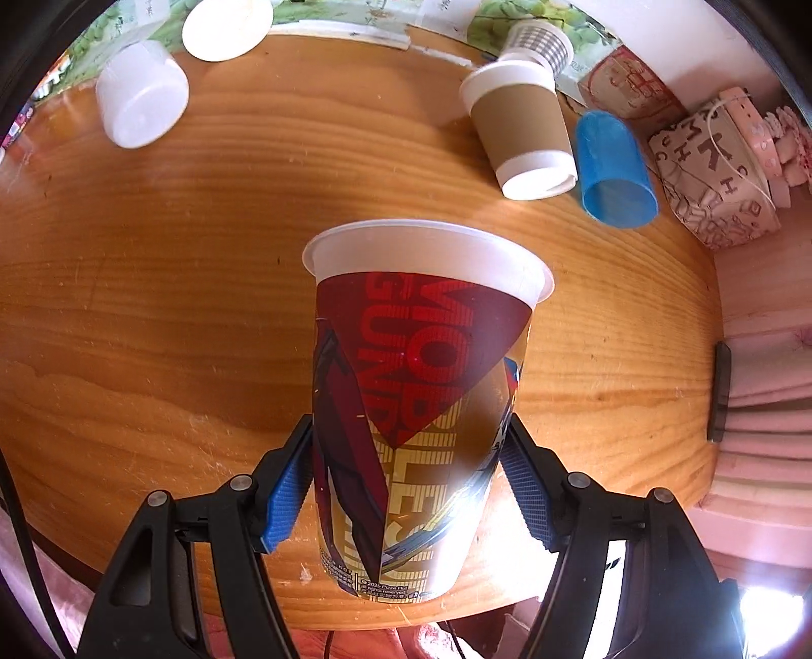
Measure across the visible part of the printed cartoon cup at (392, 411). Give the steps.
True span ≈ 5.9 cm
Endpoints: (313, 415), (513, 405)
Apparent span = sqrt((513 - 313)^2 + (415 - 405)^2) = 200 px
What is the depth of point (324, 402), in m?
0.085
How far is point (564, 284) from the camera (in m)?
0.199
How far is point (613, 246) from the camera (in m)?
0.224
